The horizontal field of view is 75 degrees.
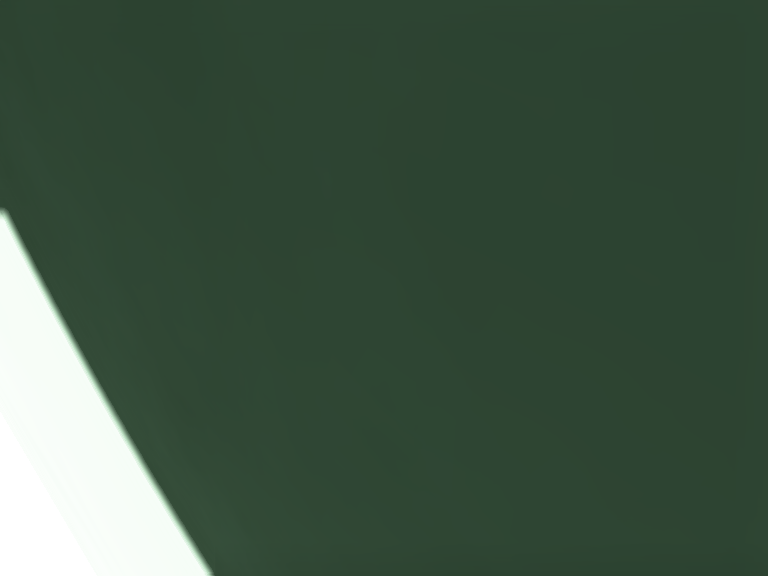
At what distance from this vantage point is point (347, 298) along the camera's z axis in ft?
0.602

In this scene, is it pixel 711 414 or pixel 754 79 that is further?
pixel 711 414

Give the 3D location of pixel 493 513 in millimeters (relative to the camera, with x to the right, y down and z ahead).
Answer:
(38, 78, 175)

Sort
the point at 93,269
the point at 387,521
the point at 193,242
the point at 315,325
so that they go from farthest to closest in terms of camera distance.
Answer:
the point at 93,269
the point at 193,242
the point at 387,521
the point at 315,325

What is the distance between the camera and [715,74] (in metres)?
0.083

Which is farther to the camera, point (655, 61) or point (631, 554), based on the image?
point (631, 554)

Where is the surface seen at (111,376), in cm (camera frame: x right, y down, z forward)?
(-30.9, 10.0, 57.1)

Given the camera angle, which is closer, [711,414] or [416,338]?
[711,414]

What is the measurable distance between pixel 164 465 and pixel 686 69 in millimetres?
615

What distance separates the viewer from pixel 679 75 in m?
0.087

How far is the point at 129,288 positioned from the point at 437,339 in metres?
0.300

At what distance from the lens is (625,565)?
0.142 meters

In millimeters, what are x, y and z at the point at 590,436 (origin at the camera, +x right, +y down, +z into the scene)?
(54, 39, 132)

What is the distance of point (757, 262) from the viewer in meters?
0.090

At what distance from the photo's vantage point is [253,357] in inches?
10.46

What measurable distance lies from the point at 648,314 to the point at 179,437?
0.448 meters

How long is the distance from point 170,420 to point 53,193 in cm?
21.8

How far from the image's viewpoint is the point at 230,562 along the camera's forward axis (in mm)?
531

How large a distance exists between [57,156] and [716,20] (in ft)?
1.346

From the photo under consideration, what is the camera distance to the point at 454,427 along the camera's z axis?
17.0 centimetres

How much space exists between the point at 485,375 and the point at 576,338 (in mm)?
35

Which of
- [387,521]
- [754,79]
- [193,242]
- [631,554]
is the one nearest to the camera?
[754,79]

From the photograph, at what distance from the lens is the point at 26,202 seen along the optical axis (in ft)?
1.663
